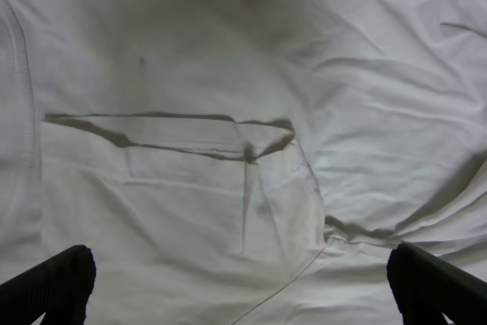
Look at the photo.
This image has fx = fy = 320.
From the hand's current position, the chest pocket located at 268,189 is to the right.
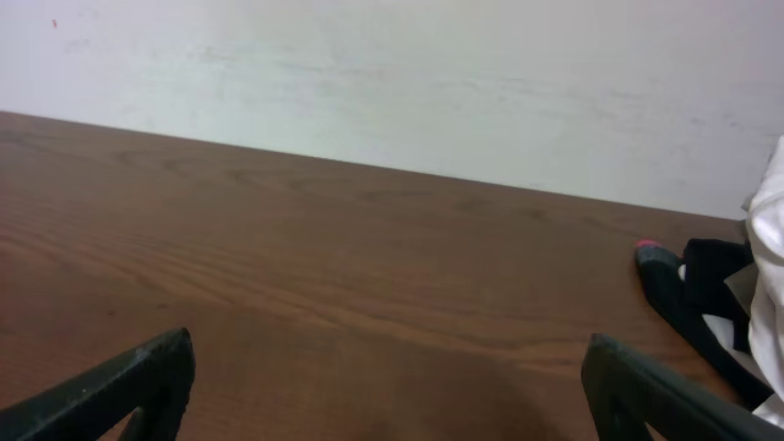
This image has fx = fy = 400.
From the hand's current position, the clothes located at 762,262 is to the right.
